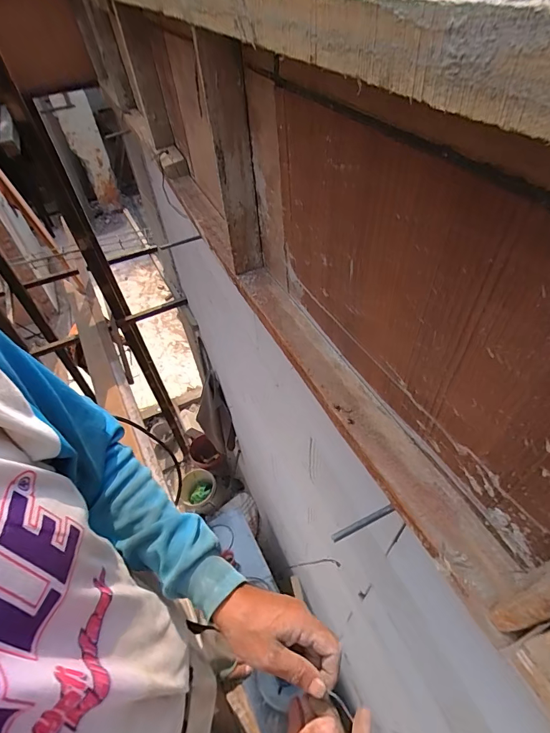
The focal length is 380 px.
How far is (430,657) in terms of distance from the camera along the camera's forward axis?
0.692m

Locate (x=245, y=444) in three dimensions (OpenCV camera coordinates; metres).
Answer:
(-0.196, 0.519, 2.539)

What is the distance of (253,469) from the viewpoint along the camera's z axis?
2638 mm

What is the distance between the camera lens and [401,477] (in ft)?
1.355

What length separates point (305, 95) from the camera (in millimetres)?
375

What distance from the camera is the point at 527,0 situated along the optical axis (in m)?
0.134

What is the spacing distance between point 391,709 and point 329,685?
1197mm

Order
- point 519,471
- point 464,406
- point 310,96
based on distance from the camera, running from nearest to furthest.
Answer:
1. point 519,471
2. point 464,406
3. point 310,96

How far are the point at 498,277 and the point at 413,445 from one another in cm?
23.6

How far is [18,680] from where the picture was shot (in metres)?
0.212

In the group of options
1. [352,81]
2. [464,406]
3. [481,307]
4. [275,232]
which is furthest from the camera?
[275,232]

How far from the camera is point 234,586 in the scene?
15.12 inches

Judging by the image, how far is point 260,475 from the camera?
8.378ft

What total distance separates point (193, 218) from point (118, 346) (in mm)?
1778

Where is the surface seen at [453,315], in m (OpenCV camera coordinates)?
(0.140, -0.040, 0.301)

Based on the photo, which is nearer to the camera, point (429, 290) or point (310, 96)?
point (429, 290)

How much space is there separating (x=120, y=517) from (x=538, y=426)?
15.74 inches

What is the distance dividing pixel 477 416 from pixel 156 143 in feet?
3.562

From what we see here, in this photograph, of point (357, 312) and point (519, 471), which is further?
point (357, 312)

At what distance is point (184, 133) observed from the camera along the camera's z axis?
886 mm

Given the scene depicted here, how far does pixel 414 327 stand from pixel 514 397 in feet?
0.338

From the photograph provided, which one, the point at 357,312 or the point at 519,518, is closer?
the point at 519,518

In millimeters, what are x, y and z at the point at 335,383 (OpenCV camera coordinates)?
(80, 22, 502)
